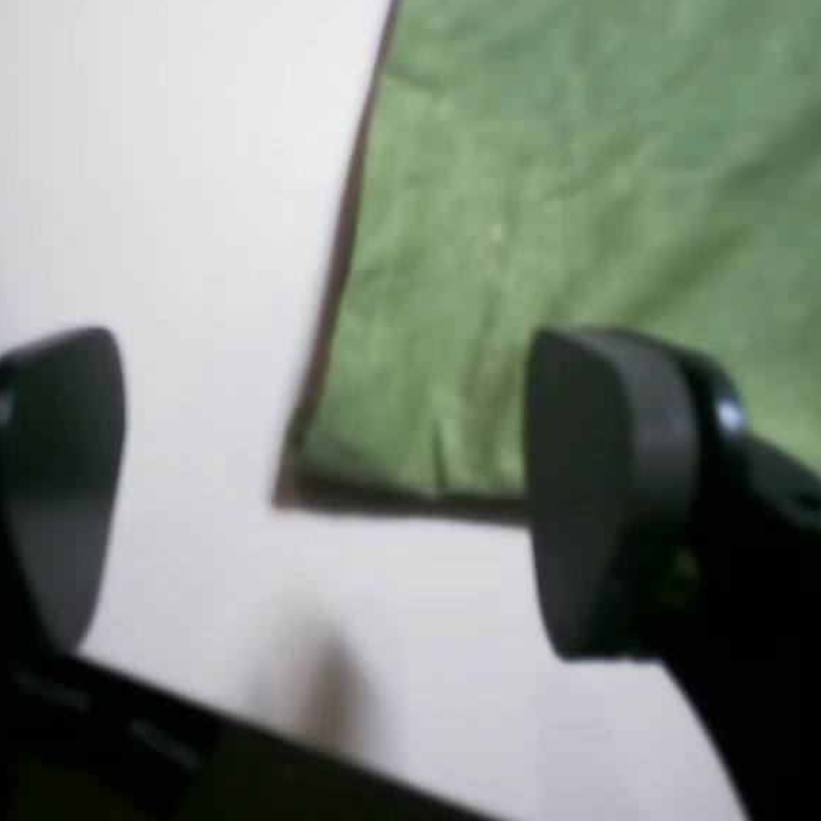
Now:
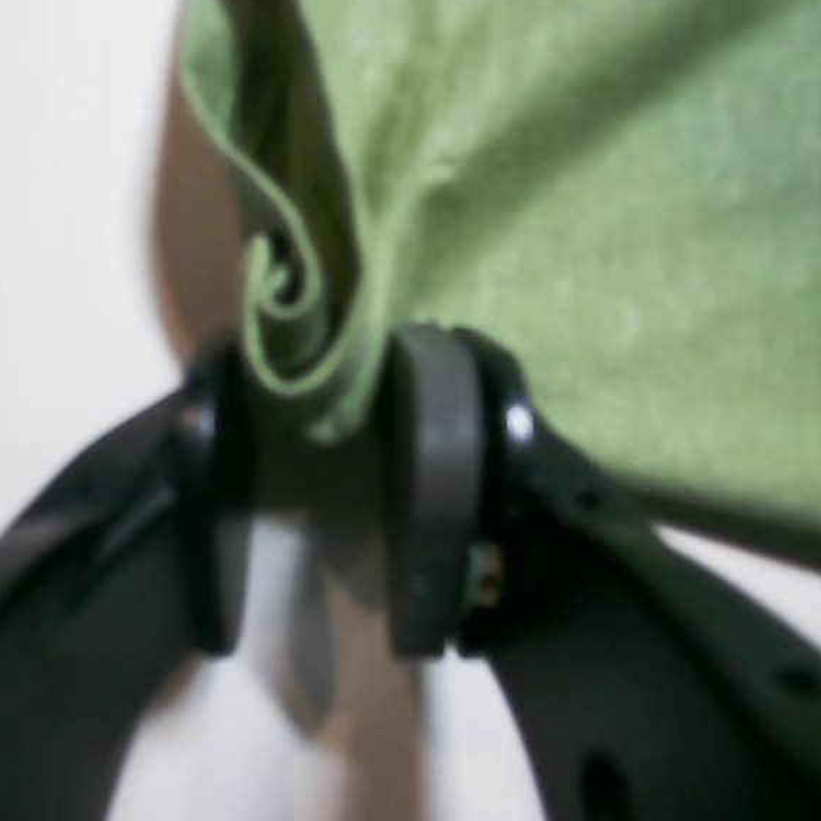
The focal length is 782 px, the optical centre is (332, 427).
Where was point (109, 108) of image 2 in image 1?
[242, 208]
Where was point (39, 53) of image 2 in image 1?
[200, 174]
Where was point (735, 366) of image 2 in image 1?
hidden
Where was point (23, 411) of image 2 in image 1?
[173, 392]
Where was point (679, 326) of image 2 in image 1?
hidden
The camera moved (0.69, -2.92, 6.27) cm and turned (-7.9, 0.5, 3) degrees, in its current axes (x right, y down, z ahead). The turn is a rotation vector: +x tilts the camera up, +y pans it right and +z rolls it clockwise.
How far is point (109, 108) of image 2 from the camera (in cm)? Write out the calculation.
Match in image 1: (242, 208)
Lens distortion: small
With the camera's turn undone = (242, 208) rotated by (7.9, -0.5, -3) degrees = (216, 92)
Disparity in x = 216 - 109 = 107 px
Pixels from centre = 216 - 332 = -116 px
Depth = (focal length * move right - pixels from centre * move ahead) / disparity = (782 * 0.69 - (-116) * 6.27) / 107 = (539.58 - (-727.32)) / 107 = 1266.9 / 107 = 11.8 cm
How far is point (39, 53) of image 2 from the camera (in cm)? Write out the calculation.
Match in image 1: (200, 174)
Lens distortion: small
With the camera's turn undone = (200, 174) rotated by (7.9, -0.5, -3) degrees = (169, 56)
Disparity in x = 169 - 39 = 130 px
Pixels from centre = 169 - 332 = -163 px
Depth = (focal length * move right - pixels from centre * move ahead) / disparity = (782 * 0.69 - (-163) * 6.27) / 130 = (539.58 - (-1022.01)) / 130 = 1561.59 / 130 = 12.0 cm
